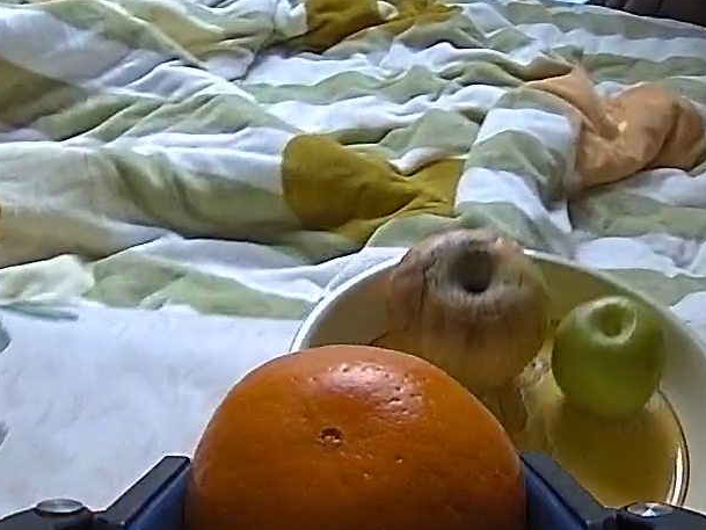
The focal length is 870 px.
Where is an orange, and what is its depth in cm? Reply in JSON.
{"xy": [354, 516], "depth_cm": 11.5}
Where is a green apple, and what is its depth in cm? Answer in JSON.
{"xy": [611, 343], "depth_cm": 35.9}
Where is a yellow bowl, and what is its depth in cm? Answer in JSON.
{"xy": [347, 317], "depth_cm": 39.6}
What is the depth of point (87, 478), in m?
0.345
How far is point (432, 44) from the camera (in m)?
1.112
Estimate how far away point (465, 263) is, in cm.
37.0
